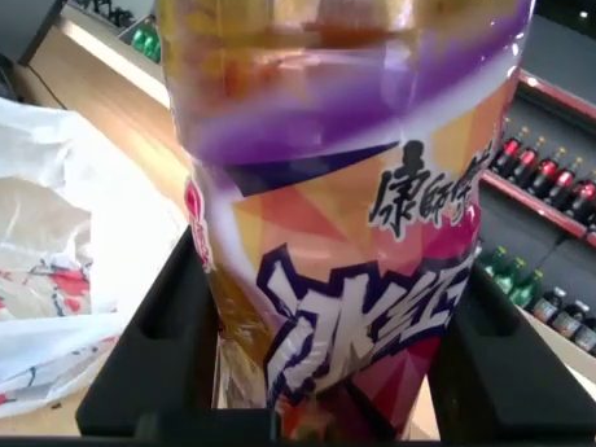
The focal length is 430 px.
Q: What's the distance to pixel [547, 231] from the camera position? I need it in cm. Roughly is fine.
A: 183 cm
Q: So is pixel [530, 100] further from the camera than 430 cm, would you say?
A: no
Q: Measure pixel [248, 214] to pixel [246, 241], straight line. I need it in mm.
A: 5 mm
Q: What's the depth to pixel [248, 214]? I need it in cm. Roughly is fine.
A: 7 cm
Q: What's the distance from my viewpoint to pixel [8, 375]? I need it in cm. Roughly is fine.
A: 25 cm
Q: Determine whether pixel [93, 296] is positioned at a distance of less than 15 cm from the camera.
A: no
